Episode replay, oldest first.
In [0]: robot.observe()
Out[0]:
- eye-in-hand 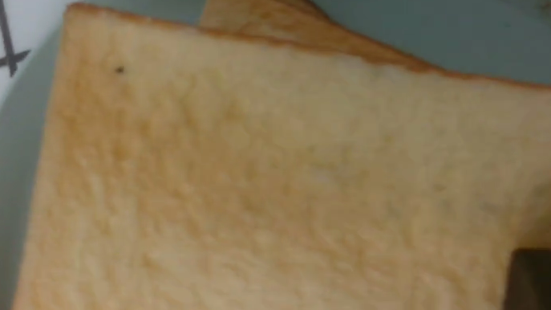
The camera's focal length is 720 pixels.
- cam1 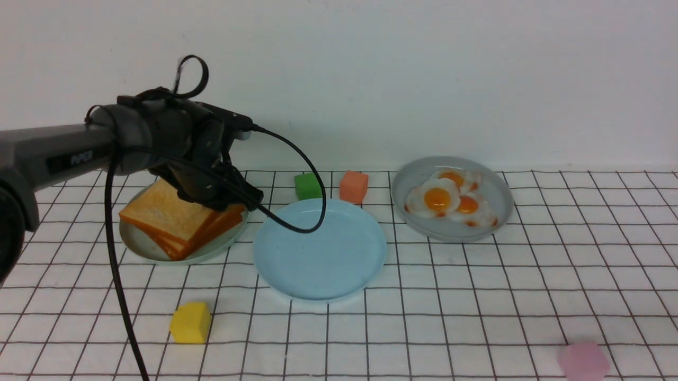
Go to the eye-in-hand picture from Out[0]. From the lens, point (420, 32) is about 16.8 cm away.
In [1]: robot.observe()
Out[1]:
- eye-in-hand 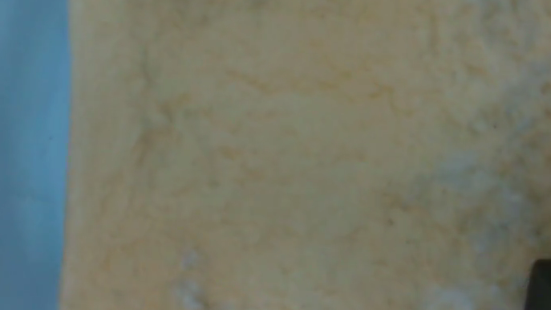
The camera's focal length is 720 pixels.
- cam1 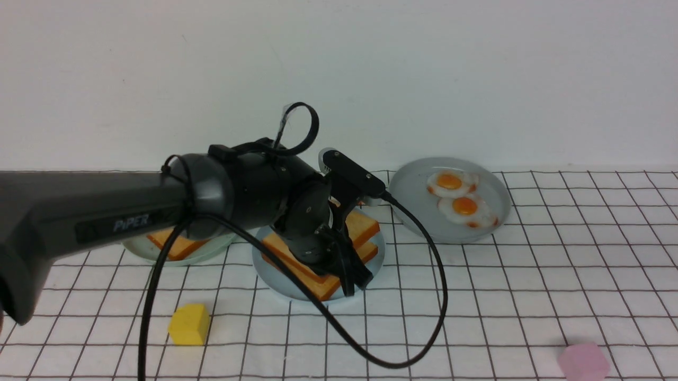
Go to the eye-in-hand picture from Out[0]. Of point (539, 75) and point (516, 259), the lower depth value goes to point (516, 259).
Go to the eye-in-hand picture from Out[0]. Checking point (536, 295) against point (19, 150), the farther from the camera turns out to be point (19, 150).
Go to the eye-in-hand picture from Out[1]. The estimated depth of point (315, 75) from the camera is 11.4 cm.
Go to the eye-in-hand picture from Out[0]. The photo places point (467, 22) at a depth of 16.4 cm.
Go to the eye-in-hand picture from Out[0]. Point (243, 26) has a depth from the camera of 14.4 cm.
